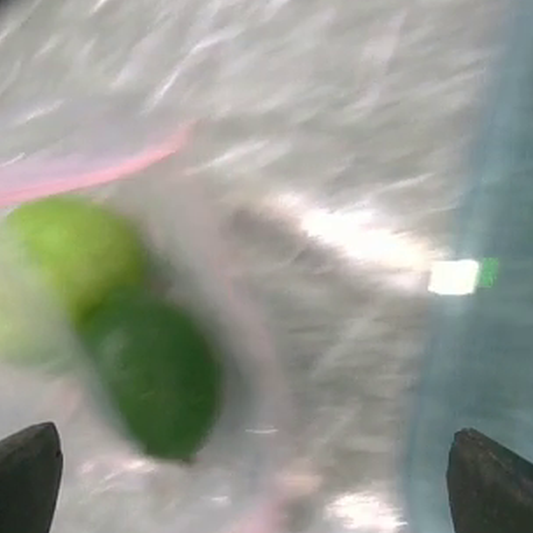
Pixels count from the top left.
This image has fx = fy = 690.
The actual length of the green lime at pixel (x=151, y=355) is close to 3 in.
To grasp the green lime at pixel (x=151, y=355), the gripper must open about 2 in.
